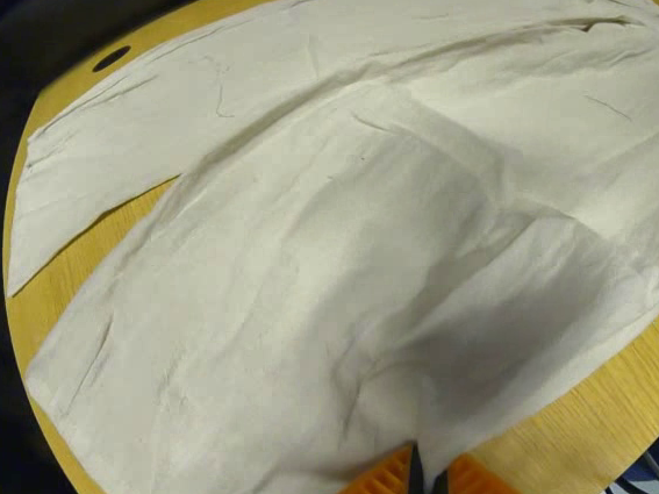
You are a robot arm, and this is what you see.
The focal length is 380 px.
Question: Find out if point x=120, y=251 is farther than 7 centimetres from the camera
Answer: yes

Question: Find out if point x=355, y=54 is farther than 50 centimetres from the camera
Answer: no

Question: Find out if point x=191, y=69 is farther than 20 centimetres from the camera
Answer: yes

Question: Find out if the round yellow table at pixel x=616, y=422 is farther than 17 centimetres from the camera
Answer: no

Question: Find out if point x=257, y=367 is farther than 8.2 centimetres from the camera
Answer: yes

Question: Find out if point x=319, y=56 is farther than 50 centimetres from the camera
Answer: no

